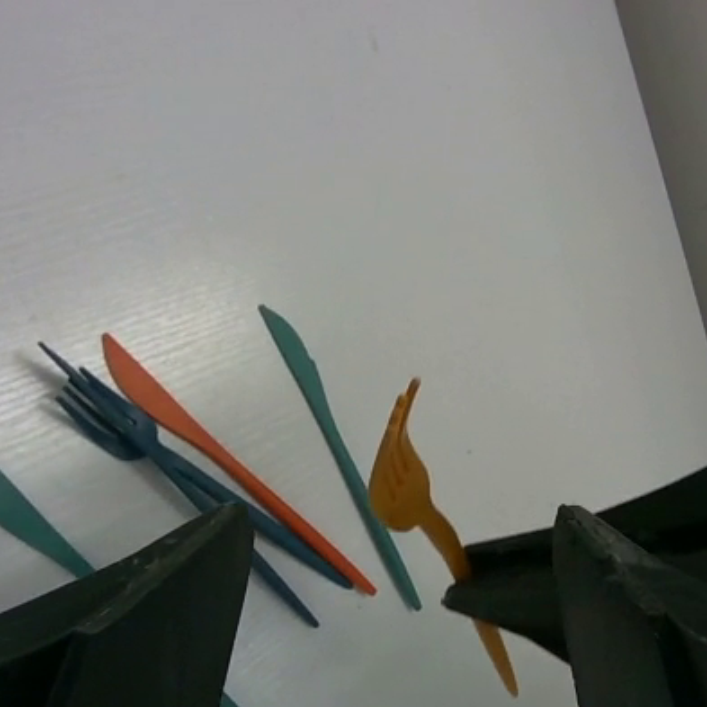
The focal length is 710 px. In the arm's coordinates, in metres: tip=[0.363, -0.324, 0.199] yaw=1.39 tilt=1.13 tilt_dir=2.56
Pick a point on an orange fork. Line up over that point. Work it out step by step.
Orange fork: pixel (409, 484)
Spot straight below the gripper: (118, 514)
Gap right in the picture ~ 0.024 m
Gap up in the picture ~ 0.008 m
Picture right, in the arm's axes = (cos(yaw), sin(yaw)) = (cos(1.39), sin(1.39)) = (0.180, 0.984)
Picture up, in the arm's axes = (-sin(yaw), cos(yaw)) = (-0.984, 0.180)
Move = gap right * picture right + gap up * picture up = 0.024 * (0.180, 0.984) + 0.008 * (-0.984, 0.180) = (-0.004, 0.025) m
New position = tip + move = (0.363, -0.324) + (-0.004, 0.025) = (0.359, -0.299) m
Distance to move = sqrt((-0.004)**2 + 0.025**2) = 0.025 m
Lined up already (within 0.02 m)? 0.025 >= 0.02, so no
